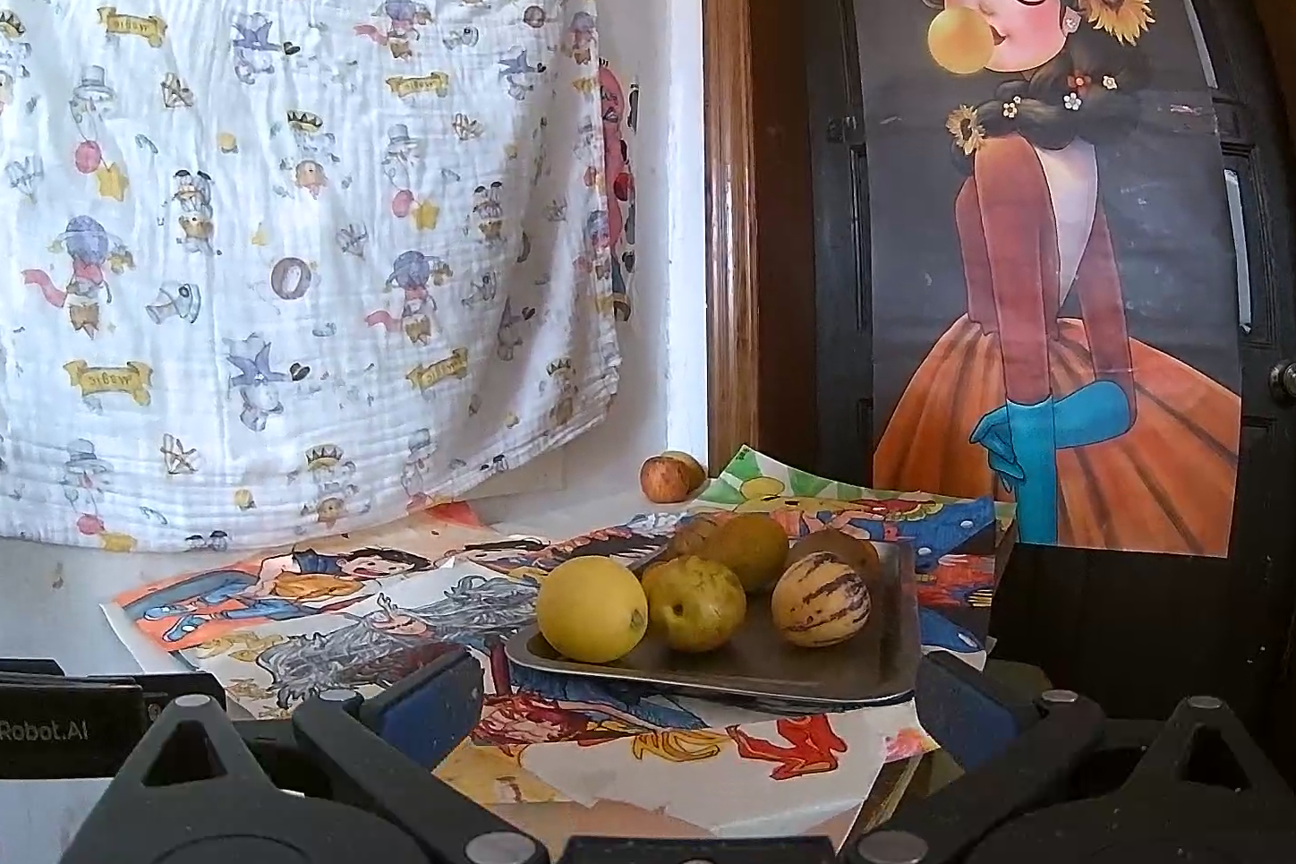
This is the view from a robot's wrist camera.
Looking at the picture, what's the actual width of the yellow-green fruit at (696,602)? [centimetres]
roughly 5.0 cm
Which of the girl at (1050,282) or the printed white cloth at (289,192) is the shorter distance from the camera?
the printed white cloth
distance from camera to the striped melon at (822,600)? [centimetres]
roughly 32.9 cm
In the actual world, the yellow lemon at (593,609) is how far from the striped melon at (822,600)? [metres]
roughly 0.113 m
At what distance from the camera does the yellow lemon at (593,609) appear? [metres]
roughly 0.316 m
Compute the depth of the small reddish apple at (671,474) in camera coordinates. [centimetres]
roughly 81.3 cm
